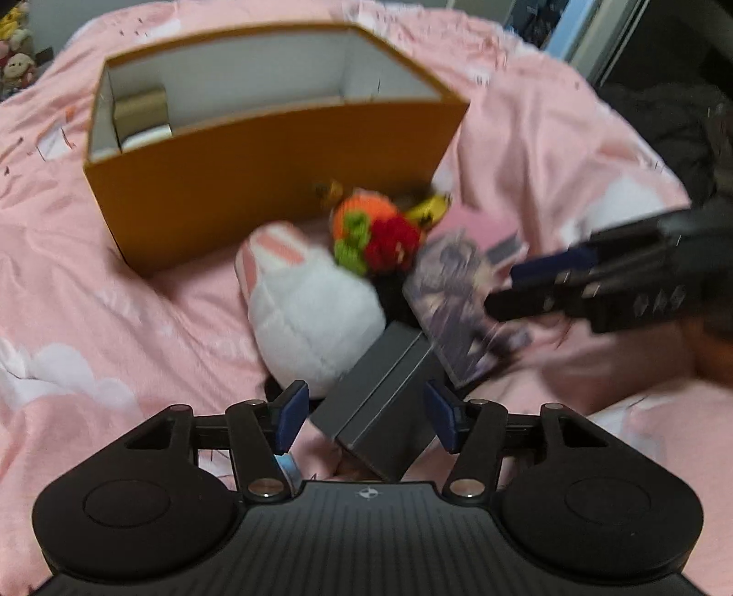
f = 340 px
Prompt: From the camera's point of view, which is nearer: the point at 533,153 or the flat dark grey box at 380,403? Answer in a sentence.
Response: Of the point at 533,153 and the flat dark grey box at 380,403, the camera is closer to the flat dark grey box at 380,403.

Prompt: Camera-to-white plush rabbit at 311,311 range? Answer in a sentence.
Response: The z-distance from the camera to the white plush rabbit at 311,311 is 18.4 cm.

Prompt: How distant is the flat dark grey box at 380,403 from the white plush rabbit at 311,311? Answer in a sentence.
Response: A straight line from the white plush rabbit at 311,311 to the flat dark grey box at 380,403 would be 6.1 cm long.

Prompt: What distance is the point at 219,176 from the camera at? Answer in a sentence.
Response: The point at 219,176 lies at roughly 19.5 cm from the camera.

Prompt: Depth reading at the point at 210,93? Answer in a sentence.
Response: The point at 210,93 appears at a camera distance of 31.5 cm.

